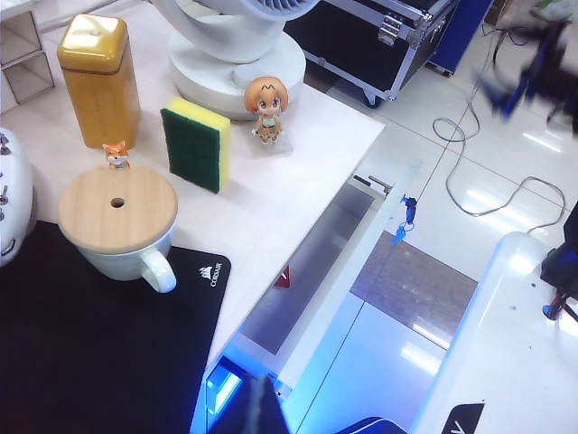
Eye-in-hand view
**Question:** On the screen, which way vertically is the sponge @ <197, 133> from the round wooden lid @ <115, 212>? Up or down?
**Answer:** Up

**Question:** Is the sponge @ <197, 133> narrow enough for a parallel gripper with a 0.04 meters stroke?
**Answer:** No

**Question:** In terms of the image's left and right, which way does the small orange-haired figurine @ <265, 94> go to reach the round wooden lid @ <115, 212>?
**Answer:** Left

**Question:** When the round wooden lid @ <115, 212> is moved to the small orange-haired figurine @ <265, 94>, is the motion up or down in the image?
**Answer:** Up

